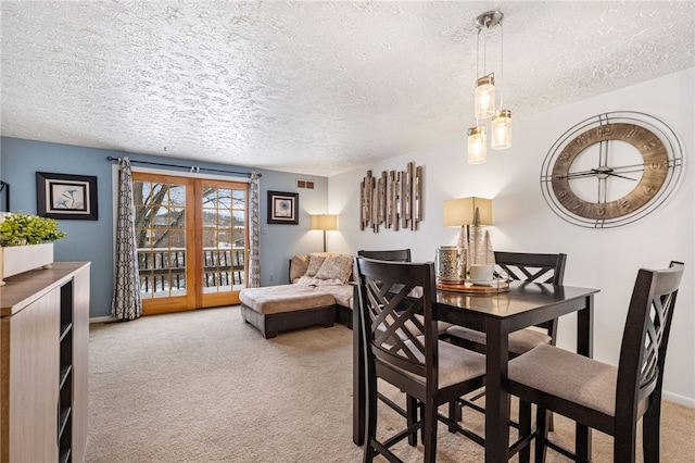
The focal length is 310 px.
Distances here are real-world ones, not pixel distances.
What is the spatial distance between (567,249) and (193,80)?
3421mm

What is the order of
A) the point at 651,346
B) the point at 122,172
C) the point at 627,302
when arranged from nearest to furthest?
1. the point at 651,346
2. the point at 627,302
3. the point at 122,172

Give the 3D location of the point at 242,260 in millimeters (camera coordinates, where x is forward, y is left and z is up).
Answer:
(5348, 1831, -503)

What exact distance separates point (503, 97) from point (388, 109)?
970mm

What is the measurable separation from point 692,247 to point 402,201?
2842 millimetres

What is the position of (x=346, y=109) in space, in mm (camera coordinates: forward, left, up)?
(2854, 5, 1139)

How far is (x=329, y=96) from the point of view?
2.58m

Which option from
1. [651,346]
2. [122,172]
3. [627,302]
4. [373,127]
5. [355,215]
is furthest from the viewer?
[355,215]

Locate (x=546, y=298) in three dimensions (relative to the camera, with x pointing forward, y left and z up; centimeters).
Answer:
(145, -95, -32)

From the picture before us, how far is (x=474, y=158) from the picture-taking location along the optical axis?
187 cm

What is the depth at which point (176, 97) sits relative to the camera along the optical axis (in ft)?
8.46

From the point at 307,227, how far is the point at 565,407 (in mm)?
5107

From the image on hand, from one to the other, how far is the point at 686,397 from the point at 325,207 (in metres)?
5.15

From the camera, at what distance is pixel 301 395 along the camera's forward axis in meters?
2.28

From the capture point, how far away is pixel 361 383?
5.51 ft

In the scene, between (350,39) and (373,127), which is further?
(373,127)

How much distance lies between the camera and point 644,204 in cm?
234

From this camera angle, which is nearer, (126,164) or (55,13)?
(55,13)

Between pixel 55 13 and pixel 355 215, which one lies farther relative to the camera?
pixel 355 215

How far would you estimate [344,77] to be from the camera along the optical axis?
226 centimetres

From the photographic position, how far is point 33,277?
1.11m

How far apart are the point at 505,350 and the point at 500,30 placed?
1.71 metres

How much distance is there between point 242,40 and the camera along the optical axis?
182 centimetres
